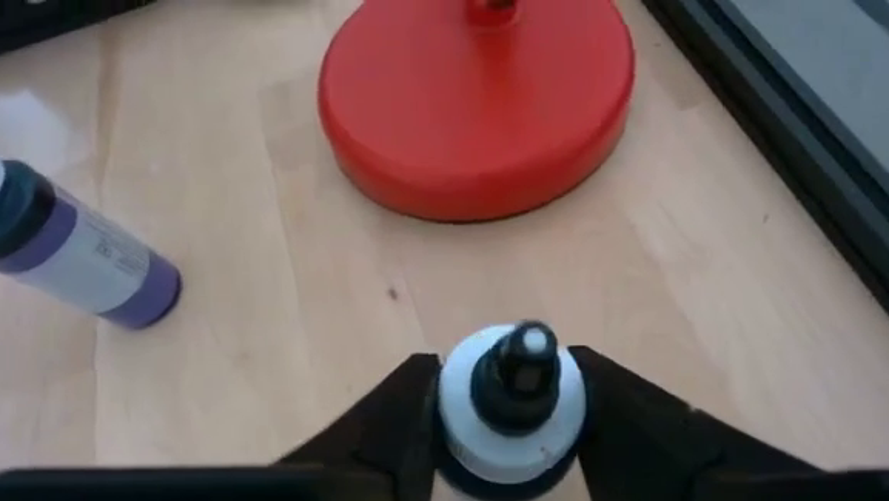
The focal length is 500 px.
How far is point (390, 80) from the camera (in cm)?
24.7
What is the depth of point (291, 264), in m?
0.24
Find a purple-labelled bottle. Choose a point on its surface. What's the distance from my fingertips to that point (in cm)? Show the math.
Where the fingertips would meet: at (504, 363), depth: about 10.9 cm
Purple-labelled bottle: at (33, 233), depth: about 16.4 cm
Forward = object depth - fingertip depth = 16.4 - 10.9 = 5.5 cm
Right of the fingertips: about -15.2 cm
Down from the fingertips: about -3.4 cm
Straight-line distance = sqrt(forward^2 + right^2 + down^2) = sqrt(5.5^2 + (-15.2)^2 + (-3.4)^2) = 16.5 cm
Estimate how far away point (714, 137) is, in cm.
24.0
